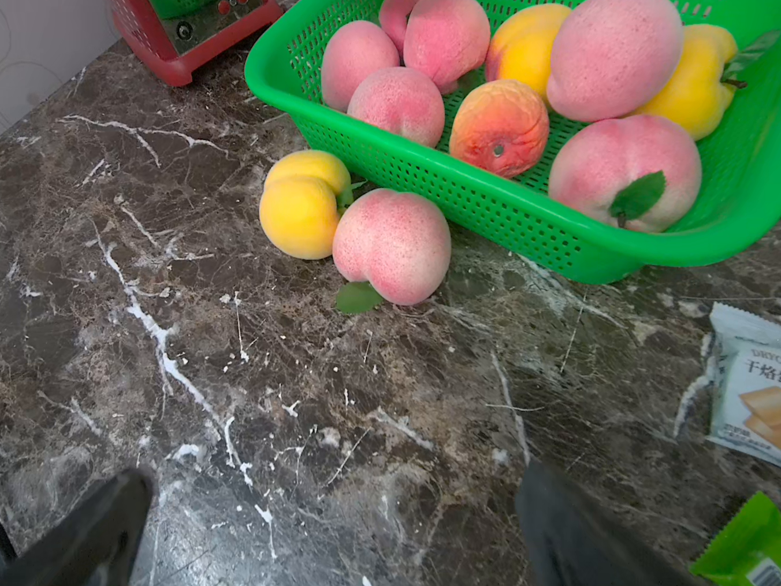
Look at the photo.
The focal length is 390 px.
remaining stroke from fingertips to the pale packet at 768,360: 11.6 centimetres
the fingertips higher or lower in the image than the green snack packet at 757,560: higher
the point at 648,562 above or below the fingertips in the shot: below
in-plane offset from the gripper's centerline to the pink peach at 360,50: right 1.8 centimetres, up 9.1 centimetres
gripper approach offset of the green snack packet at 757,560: 4.6 centimetres
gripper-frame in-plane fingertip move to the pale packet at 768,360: right 24.8 centimetres, down 6.0 centimetres
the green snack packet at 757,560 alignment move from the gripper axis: right 20.0 centimetres, down 11.4 centimetres
